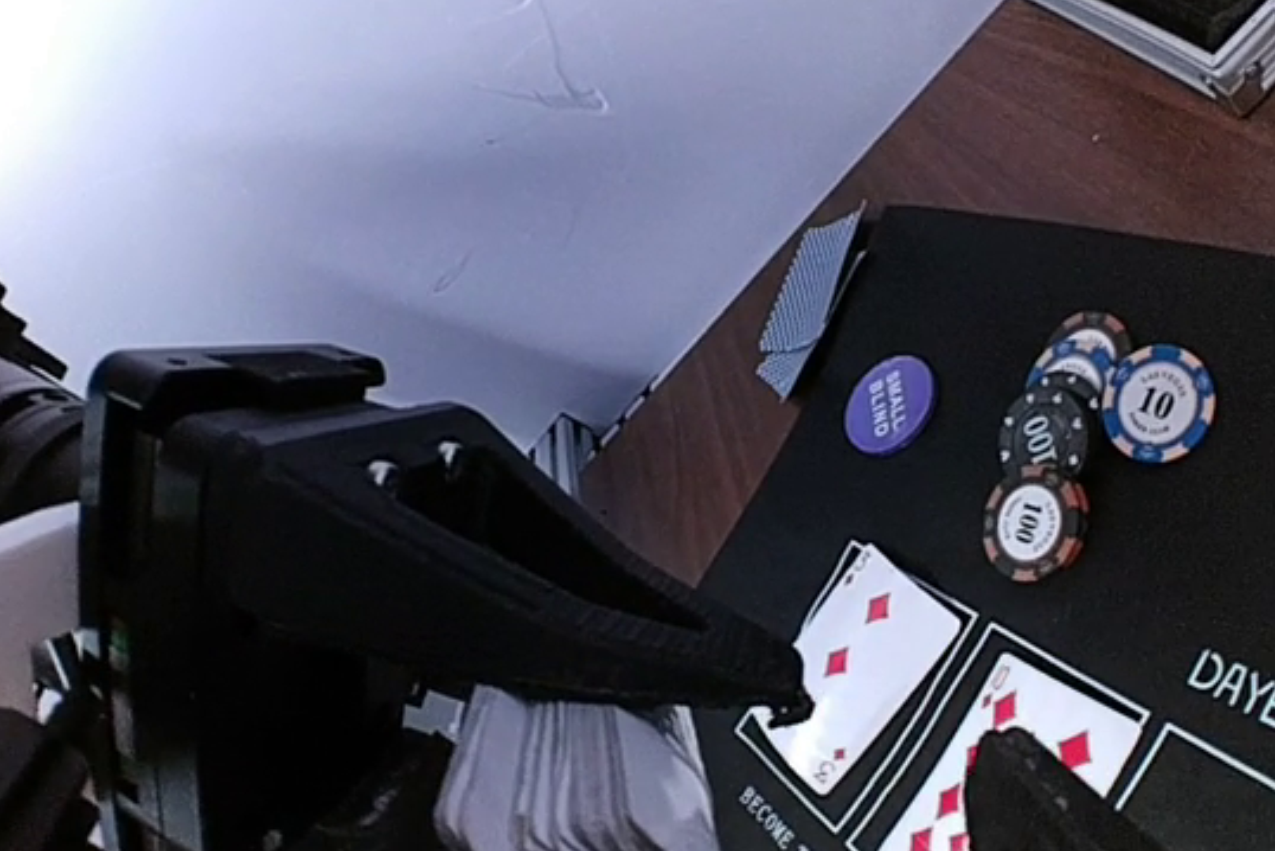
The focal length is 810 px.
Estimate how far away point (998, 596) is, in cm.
25.8
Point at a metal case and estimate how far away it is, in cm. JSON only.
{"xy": [1247, 72], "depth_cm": 24.9}
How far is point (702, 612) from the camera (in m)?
0.11
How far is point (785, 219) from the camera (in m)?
0.57
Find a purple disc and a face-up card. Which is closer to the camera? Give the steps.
Purple disc: at (889, 406), depth ≈ 34.0 cm
Face-up card: at (878, 631), depth ≈ 28.2 cm
Comparison: 28.2 < 34.0
Answer: face-up card
